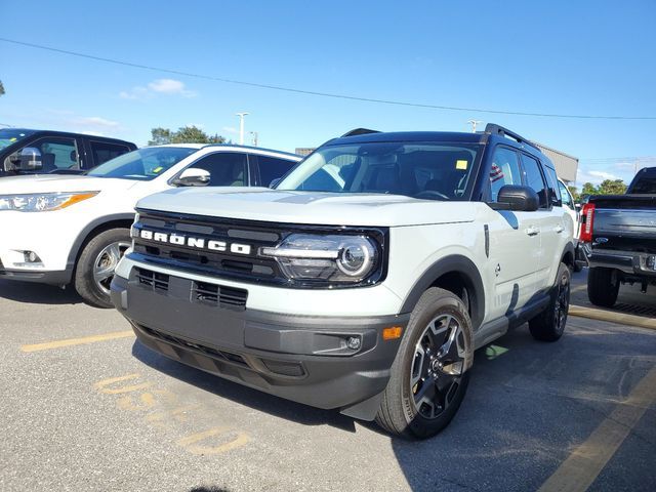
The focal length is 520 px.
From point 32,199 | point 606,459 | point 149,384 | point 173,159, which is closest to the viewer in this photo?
point 606,459

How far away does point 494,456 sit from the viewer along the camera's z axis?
2803 millimetres

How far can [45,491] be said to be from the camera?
7.27ft

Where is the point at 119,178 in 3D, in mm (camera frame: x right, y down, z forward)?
(-2139, -688, 5348)

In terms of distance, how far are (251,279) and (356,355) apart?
23.9 inches

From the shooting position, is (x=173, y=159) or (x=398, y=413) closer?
(x=398, y=413)

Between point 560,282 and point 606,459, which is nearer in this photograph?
point 606,459

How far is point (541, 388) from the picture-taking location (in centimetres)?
389

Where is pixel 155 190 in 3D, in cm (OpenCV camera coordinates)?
(-177, -57, 535)

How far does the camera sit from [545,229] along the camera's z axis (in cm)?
456

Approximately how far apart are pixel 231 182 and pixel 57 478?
434 cm

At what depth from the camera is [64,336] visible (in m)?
4.27

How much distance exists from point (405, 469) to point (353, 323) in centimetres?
85

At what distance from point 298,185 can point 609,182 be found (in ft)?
143

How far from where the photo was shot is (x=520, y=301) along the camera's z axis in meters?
4.12

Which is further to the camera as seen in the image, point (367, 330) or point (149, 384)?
point (149, 384)

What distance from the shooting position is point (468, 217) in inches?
124

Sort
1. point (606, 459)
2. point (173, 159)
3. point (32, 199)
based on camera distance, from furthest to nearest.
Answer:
1. point (173, 159)
2. point (32, 199)
3. point (606, 459)

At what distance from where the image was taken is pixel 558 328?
525 cm

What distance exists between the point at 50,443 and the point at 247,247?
140 centimetres

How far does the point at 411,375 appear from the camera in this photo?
9.00 ft

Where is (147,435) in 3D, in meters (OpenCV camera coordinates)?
(-0.96, 1.00, 2.76)

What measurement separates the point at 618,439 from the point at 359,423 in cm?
156
